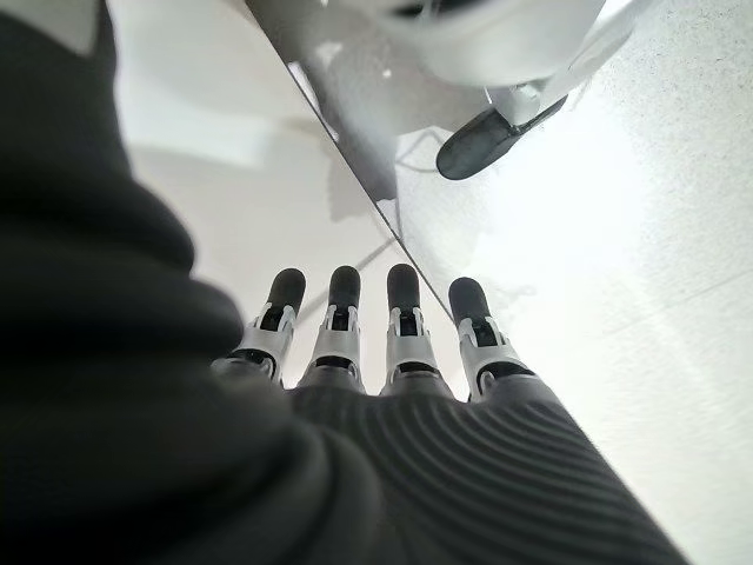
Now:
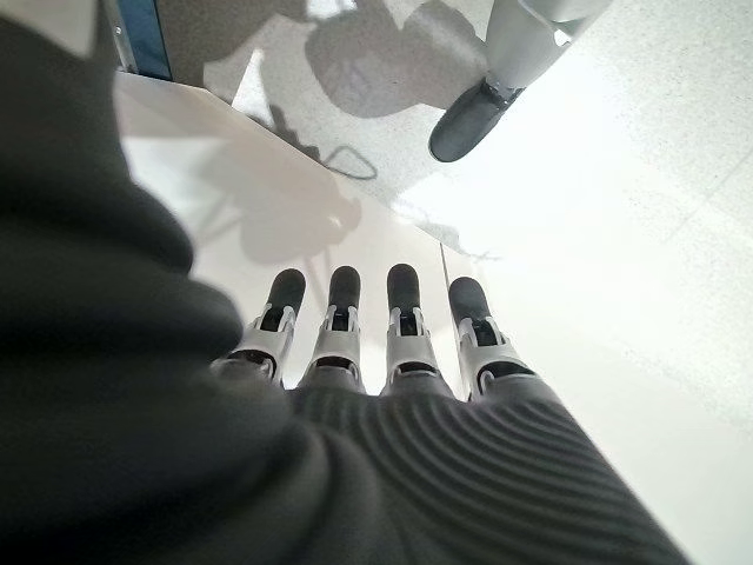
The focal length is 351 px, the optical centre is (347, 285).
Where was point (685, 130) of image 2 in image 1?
[670, 232]
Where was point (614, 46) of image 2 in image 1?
[636, 123]
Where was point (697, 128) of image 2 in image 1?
[682, 236]
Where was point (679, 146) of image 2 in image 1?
[658, 246]
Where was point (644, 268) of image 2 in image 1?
[578, 350]
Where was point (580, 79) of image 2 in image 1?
[591, 142]
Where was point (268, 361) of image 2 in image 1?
on the gripper
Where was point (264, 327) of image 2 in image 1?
on the gripper
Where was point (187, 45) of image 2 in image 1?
out of view
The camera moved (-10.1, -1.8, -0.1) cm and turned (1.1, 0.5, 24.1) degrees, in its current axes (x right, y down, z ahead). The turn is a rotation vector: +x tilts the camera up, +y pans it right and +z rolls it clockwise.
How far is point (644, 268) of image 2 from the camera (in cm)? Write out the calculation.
Match in image 1: (578, 350)
Lens distortion: small
With the camera's turn undone = (578, 350) rotated by (-1.1, -0.5, -24.1) degrees = (582, 257)
Parallax in x = 582 - 644 = -62 px
Pixels from centre = 582 - 347 = 235 px
Depth = (focal length * move right - pixels from centre * move ahead) / parallax = (351 * (-10.1) - 235 * (-0.1)) / (-62) = (-3545.1 - (-23.5)) / (-62) = -3521.6 / (-62) = 56.8 cm
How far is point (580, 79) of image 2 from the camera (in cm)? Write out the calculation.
Match in image 1: (591, 142)
Lens distortion: small
With the camera's turn undone = (591, 142) rotated by (-1.1, -0.5, -24.1) degrees = (507, 65)
Parallax in x = 507 - 580 = -73 px
Pixels from centre = 507 - 347 = 160 px
Depth = (focal length * move right - pixels from centre * move ahead) / parallax = (351 * (-10.1) - 160 * (-0.1)) / (-73) = (-3545.1 - (-16)) / (-73) = -3529.1 / (-73) = 48.3 cm
